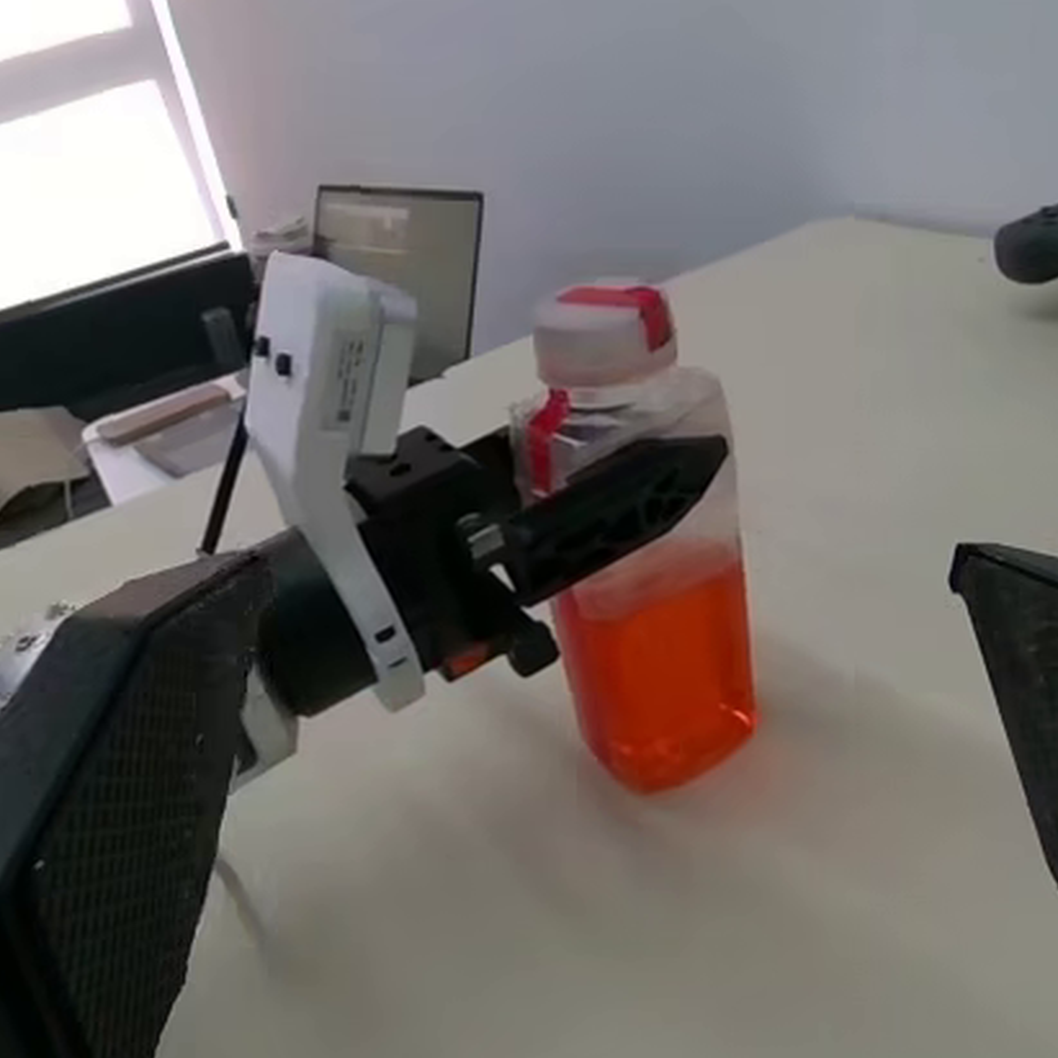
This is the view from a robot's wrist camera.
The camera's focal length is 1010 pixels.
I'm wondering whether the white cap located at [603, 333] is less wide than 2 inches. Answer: yes
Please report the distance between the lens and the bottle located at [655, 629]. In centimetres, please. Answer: 30.1 centimetres
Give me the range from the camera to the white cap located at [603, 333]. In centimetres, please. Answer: 26.5 centimetres
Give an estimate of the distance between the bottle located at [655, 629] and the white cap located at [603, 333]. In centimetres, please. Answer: 9.2 centimetres
